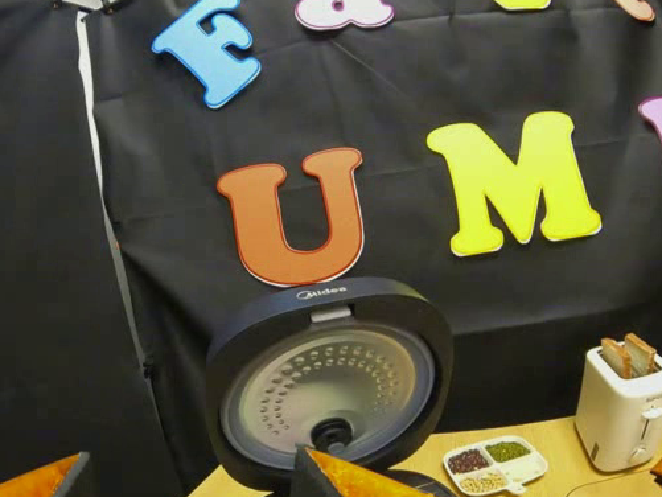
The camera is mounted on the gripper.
Of the surface at 40,329 and the surface at 398,451, which one is farther from the camera? Answer in JSON.
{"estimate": "surface at 40,329"}
Distance from camera to the surface at 189,138: does it exceed 38 cm? Answer in JSON.
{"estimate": true}
The surface at 0,128 or the surface at 185,376, which one's closer? Answer in JSON.
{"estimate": "surface at 0,128"}
Is the surface at 476,200 less than 30 cm from the camera? Answer in JSON.
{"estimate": false}
